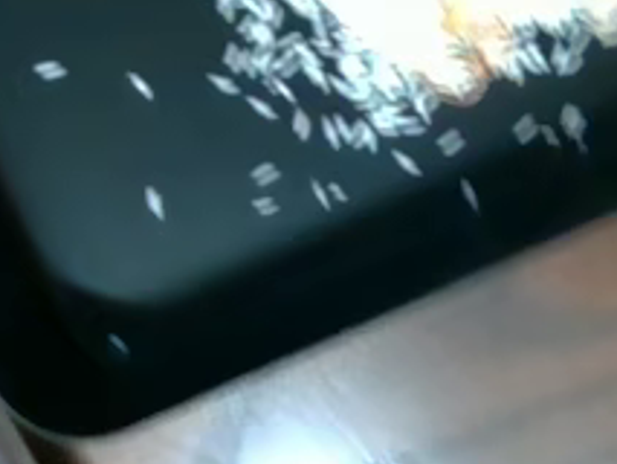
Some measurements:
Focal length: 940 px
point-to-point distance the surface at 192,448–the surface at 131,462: 1.9 cm
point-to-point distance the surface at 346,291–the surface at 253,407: 4.8 cm
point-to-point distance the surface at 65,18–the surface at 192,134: 4.7 cm
